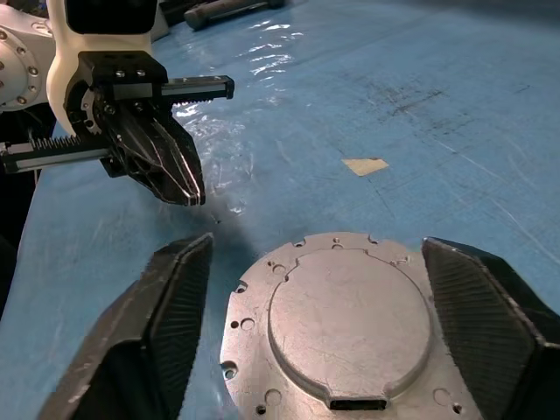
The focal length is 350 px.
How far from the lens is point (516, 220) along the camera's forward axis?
0.616 feet

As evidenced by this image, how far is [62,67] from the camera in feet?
0.573

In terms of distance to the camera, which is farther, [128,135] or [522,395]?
[128,135]

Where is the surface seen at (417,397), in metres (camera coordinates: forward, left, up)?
(0.092, -0.038, -0.050)

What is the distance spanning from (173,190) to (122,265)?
0.124 meters

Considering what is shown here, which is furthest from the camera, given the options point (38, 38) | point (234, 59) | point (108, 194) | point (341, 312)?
point (234, 59)

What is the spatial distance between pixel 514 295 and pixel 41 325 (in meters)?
0.248

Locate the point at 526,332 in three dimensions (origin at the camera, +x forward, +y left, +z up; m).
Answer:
(0.061, -0.044, -0.022)

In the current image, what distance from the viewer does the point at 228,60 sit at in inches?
19.80

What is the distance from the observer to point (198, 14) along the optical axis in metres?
0.688

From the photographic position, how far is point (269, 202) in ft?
0.811

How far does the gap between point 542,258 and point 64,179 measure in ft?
1.306

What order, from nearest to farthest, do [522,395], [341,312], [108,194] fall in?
[522,395]
[341,312]
[108,194]

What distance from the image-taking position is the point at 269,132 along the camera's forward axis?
32.2 centimetres

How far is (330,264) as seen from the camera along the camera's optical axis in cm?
12.3

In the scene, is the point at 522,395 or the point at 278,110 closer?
the point at 522,395

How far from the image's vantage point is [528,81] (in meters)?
0.284

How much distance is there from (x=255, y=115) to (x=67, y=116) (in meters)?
0.200

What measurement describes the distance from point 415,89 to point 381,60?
0.279 ft

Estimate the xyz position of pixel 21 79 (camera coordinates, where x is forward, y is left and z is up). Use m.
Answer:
(0.221, 0.166, 0.085)

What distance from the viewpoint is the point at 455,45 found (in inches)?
14.49

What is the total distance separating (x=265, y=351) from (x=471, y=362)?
0.194 ft
